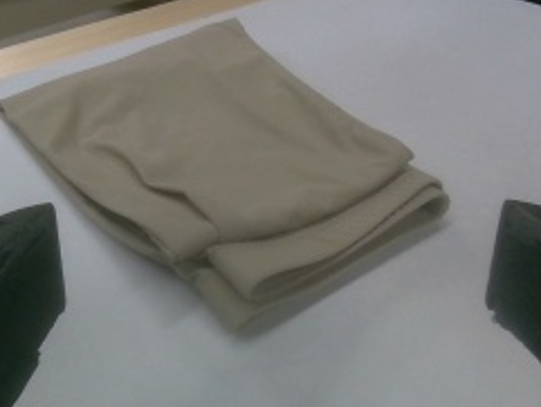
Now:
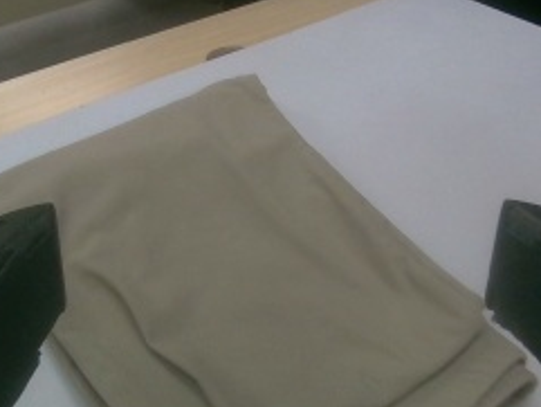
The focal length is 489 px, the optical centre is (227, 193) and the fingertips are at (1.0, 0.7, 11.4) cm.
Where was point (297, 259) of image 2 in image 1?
[265, 134]
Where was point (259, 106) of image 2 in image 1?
[238, 39]
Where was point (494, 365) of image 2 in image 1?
[414, 185]
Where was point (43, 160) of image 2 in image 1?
[60, 80]
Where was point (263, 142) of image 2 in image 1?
[240, 61]
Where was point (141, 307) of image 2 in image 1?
[141, 164]
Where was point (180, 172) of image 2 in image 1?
[173, 82]
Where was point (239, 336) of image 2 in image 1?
[217, 177]
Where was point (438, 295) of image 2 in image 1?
[374, 145]
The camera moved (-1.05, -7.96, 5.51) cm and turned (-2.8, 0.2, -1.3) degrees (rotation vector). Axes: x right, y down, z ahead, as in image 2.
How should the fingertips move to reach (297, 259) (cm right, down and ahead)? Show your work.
Same point in image 1: (265, 134)
Lens distortion: small
Corrected for the turn = (265, 134) rotated by (2.8, -0.2, 1.3) degrees = (265, 110)
Disparity in y = 110 - 259 = -149 px
Pixels from centre = 110 - 193 = -83 px
Depth = (focal length * move down - pixels from centre * move ahead) / disparity = (489 * (-7.96) - (-83) * 5.51) / (-149) = (-3892.44 - (-457.33)) / (-149) = -3435.11 / (-149) = 23.1 cm
Right of the camera = (x - centre x) * depth / focal length = (297 - 227) * 23.1 / 489 = 3.3 cm
Down from the camera = (y - centre y) * depth / focal length = (259 - 193) * 23.1 / 489 = 3.1 cm
Offset = (right, down, depth) - fingertips = (3.3, 3.1, 23.1) - (1.0, 0.7, 11.4) = (2.3, 2.4, 11.7) cm
Is that point where the fingertips would close? no
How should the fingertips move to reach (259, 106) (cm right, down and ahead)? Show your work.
Same point in image 1: (238, 39)
Lens distortion: small
Corrected for the turn = (238, 39) rotated by (2.8, -0.2, 1.3) degrees = (240, 13)
Disparity in y = 13 - 106 = -93 px
Pixels from centre = 13 - 193 = -180 px
Depth = (focal length * move down - pixels from centre * move ahead) / disparity = (489 * (-7.96) - (-180) * 5.51) / (-93) = (-3892.44 - (-991.8)) / (-93) = -2900.64 / (-93) = 31.2 cm
Right of the camera = (x - centre x) * depth / focal length = (259 - 227) * 31.2 / 489 = 2.0 cm
Down from the camera = (y - centre y) * depth / focal length = (106 - 193) * 31.2 / 489 = -5.6 cm
Offset = (right, down, depth) - fingertips = (2.0, -5.6, 31.2) - (1.0, 0.7, 11.4) = (1.0, -6.3, 19.8) cm
Is that point where the fingertips would close? no
